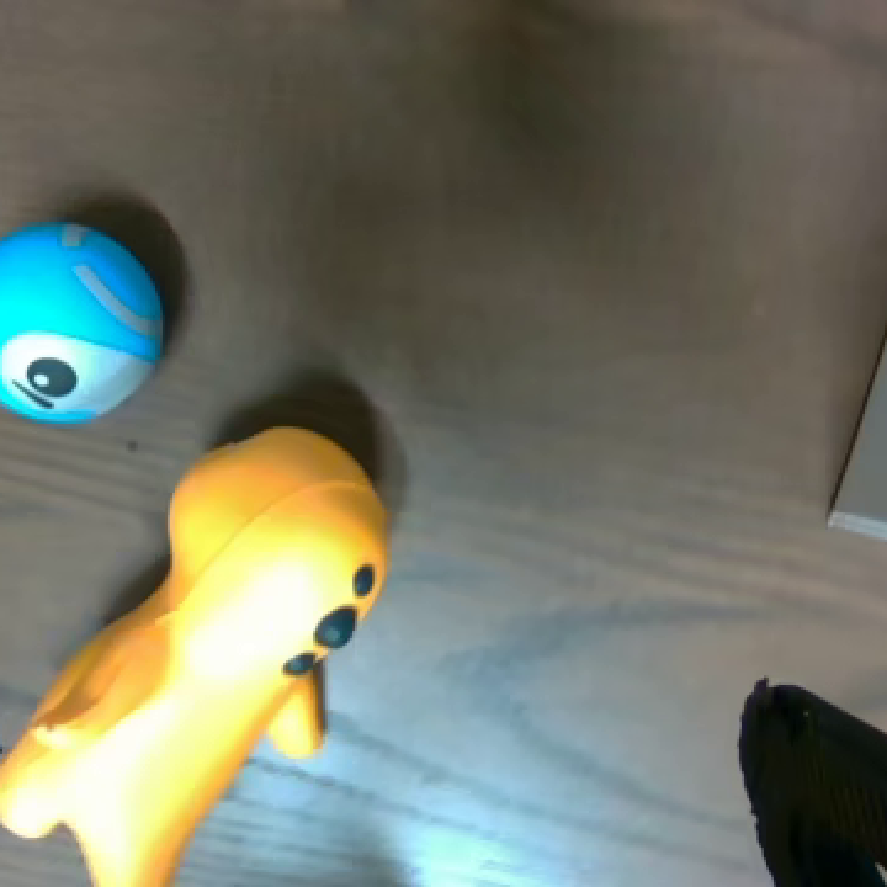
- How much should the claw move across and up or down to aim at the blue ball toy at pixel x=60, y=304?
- Move 8.0 centimeters to the left and 1.1 centimeters up to align with the blue ball toy at pixel x=60, y=304.
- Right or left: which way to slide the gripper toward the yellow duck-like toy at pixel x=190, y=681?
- My answer: left.
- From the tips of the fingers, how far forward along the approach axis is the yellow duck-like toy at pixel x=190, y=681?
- 9.0 centimeters forward.
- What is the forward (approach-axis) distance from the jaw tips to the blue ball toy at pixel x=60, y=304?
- It's 13.9 centimeters.
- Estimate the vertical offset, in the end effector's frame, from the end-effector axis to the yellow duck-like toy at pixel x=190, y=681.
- The gripper's vertical error to the yellow duck-like toy at pixel x=190, y=681, expressed in its own frame, is 7.6 centimeters down.
